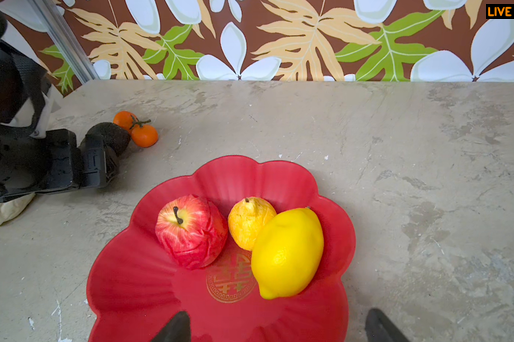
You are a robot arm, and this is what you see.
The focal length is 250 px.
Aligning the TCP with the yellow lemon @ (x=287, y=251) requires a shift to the right.
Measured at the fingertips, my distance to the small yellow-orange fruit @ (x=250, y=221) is 0.17 metres.
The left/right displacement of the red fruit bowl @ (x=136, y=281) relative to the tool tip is 0.14 metres left.
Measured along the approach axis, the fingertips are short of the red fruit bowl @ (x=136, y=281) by 0.13 metres.
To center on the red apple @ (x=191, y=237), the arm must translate left.
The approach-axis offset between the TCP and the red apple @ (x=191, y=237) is 0.13 metres.
